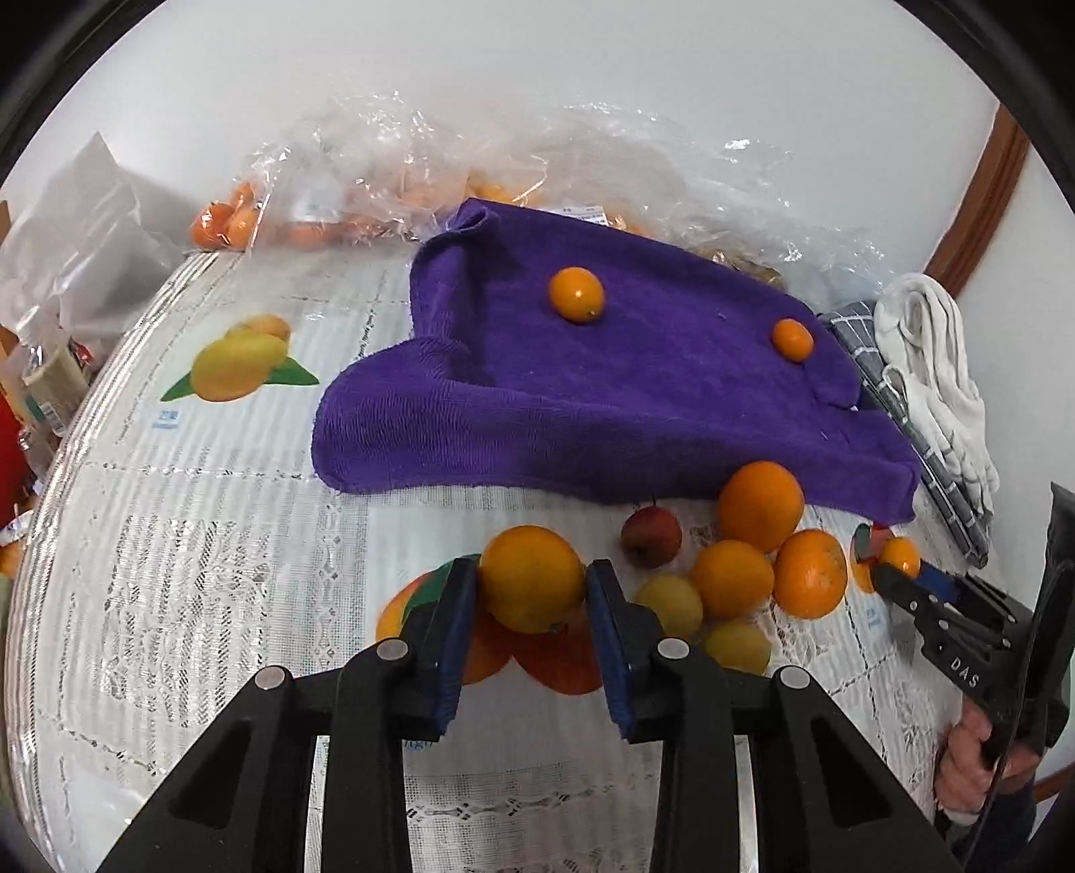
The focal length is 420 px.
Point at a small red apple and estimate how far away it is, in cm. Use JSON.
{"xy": [650, 536], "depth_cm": 14.4}
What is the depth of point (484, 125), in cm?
26.9
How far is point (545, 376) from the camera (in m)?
0.200
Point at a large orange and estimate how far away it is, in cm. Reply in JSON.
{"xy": [531, 595], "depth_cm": 10.9}
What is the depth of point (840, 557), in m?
0.142
